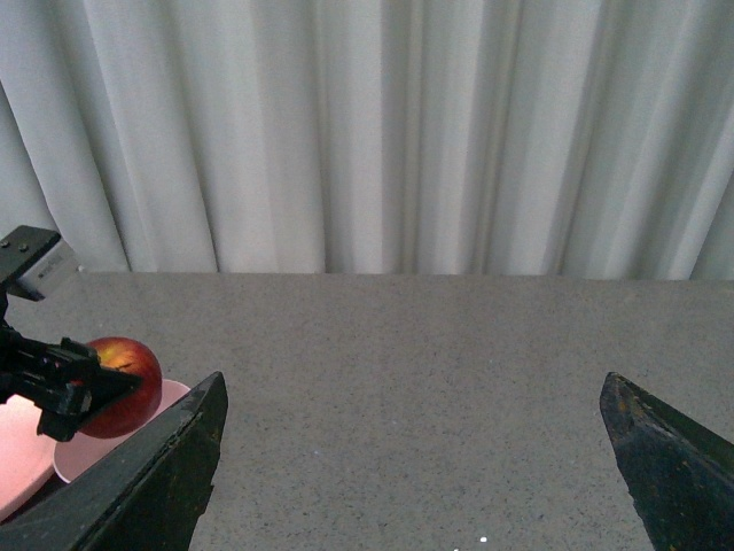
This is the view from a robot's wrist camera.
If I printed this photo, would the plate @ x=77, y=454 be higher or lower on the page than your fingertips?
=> Lower
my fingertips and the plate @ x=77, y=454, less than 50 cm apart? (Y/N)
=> Y
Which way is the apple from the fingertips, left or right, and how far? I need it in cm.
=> 19.6 cm left
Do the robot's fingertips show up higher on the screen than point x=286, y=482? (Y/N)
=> Y
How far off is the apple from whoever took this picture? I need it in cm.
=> Roughly 35.2 cm
